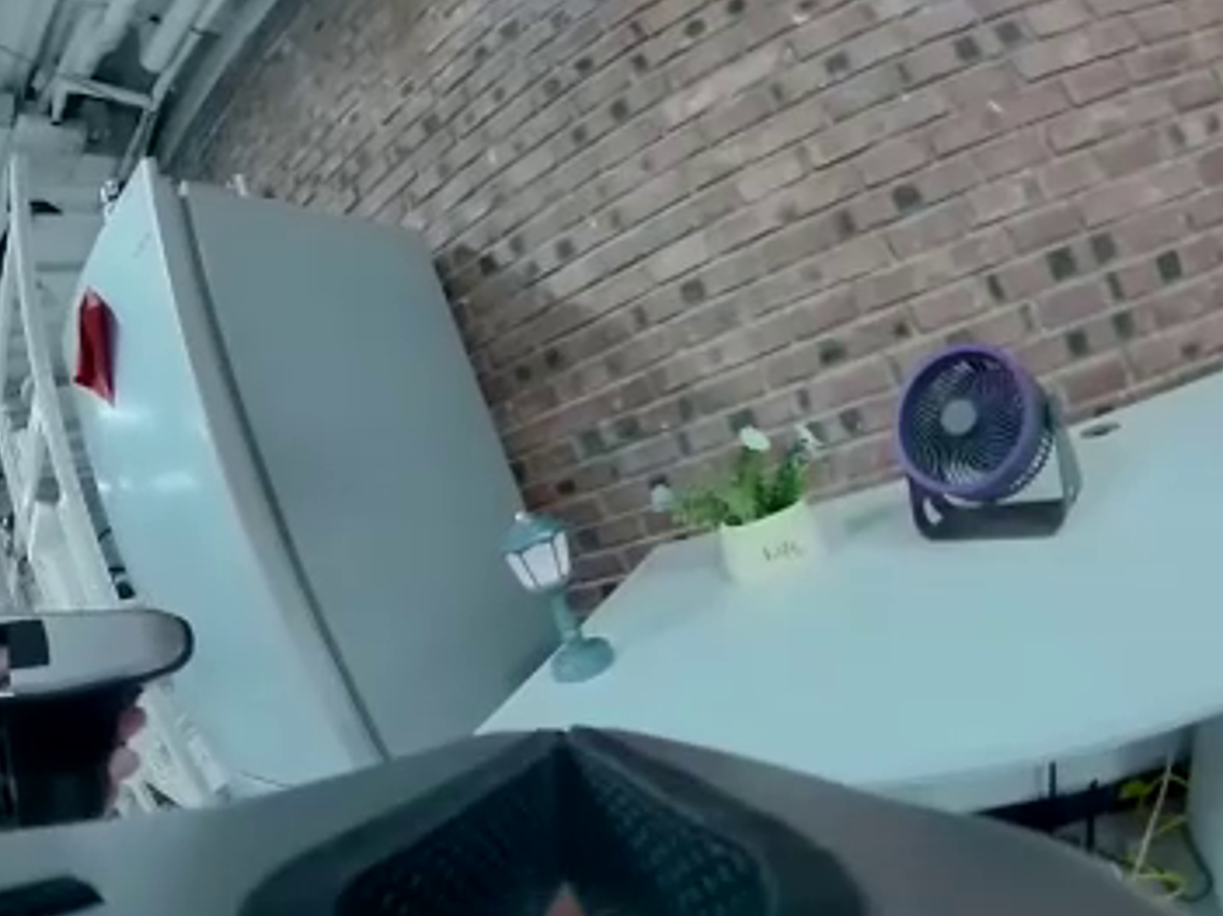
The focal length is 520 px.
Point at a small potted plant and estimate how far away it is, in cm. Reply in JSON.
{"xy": [761, 517], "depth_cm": 61.6}
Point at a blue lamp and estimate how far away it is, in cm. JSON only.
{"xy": [538, 548], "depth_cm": 53.2}
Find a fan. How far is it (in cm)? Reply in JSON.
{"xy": [977, 423], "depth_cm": 42.3}
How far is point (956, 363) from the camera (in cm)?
45.2
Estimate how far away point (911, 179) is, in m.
0.634
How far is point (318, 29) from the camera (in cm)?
105.4
